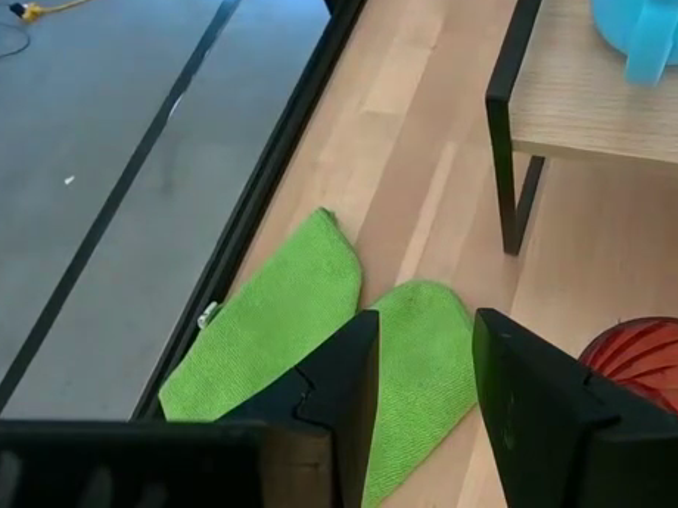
What horizontal-and-vertical displacement aligns the gripper with the light-blue mug?
A. left 3.9 inches, up 3.0 inches
B. left 3.9 inches, down 3.0 inches
C. right 3.9 inches, up 3.0 inches
D. right 3.9 inches, down 3.0 inches
C
I want to point straight at the green cloth near 426,358. In my camera view, up or down?
A. down
B. up
A
After going 6 inches forward, am I still short of the light-blue mug?
A. No
B. Yes
A
